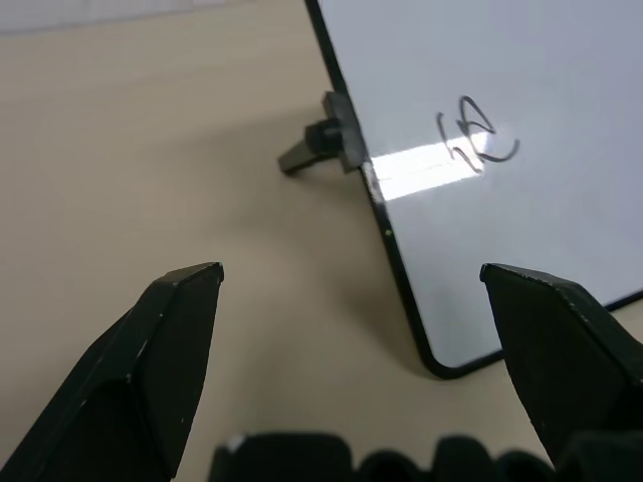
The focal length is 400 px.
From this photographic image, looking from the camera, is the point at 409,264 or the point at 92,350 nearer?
the point at 92,350

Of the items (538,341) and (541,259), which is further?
(541,259)

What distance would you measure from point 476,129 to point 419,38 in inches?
1.85

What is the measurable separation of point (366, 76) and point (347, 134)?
0.096 ft

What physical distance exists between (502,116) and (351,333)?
0.388 feet

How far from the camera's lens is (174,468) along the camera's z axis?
0.07 metres

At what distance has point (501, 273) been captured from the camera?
9.7 cm

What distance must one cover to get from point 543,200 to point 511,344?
0.363 ft

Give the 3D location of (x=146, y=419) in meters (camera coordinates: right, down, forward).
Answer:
(-0.028, 0.028, 0.062)

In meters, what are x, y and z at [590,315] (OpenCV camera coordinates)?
(0.048, 0.013, 0.069)

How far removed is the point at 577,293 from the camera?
0.243ft

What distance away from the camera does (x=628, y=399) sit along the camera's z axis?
0.06 m

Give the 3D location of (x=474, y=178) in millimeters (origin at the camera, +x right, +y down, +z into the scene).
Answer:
(66, -28, 170)

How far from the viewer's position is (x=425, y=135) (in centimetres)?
16.8

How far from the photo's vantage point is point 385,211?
0.16 meters

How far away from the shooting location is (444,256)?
16.3cm

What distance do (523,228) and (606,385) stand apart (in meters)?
0.12

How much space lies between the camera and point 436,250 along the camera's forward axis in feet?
0.54

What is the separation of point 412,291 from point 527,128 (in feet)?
0.31

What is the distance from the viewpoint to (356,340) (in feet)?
0.56

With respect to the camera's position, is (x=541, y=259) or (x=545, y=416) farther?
(x=541, y=259)
